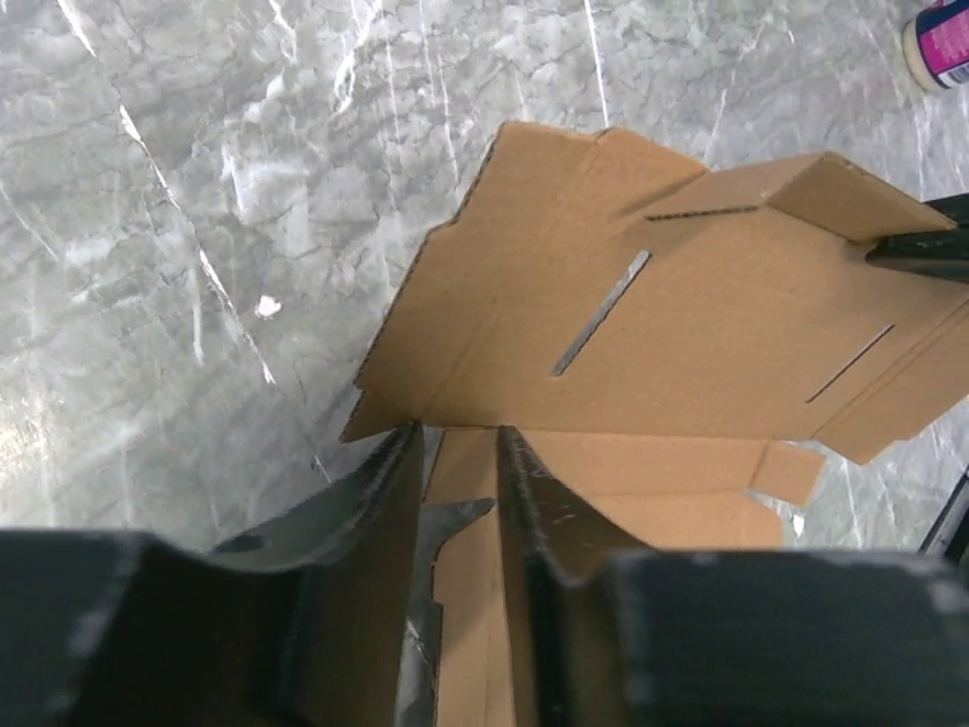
Left or right: where is the sharp brown cardboard paper box located at x=745, y=333 relative to the jaws? Answer: right
Along the gripper's pointing direction, how far is the fingertip plane from the sharp brown cardboard paper box located at x=745, y=333? I need it in cm. Just the number. Answer: 3.1
